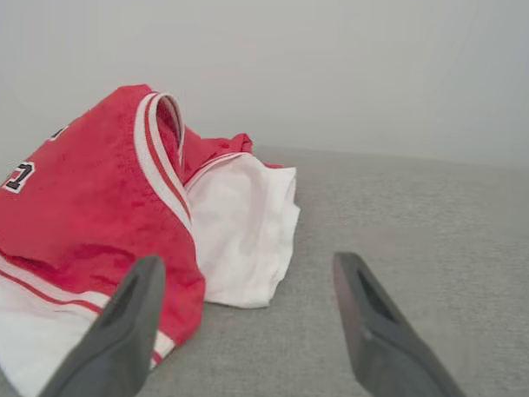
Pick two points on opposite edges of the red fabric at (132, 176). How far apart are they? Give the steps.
Actual size ≈ 12.4 cm
Endpoints: (76, 292), (170, 100)
Size in the image = sqrt((170 - 76)^2 + (292 - 100)^2) = 214 px
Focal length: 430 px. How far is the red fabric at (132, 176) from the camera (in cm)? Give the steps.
Depth = focal length * actual size / size in the image = 430 * 12.4 / 214 = 24.9 cm
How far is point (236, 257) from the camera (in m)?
0.27
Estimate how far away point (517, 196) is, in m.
0.35
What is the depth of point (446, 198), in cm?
35.1
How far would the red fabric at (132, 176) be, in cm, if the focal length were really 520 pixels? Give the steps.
Depth = focal length * actual size / size in the image = 520 * 12.4 / 214 = 30.1 cm
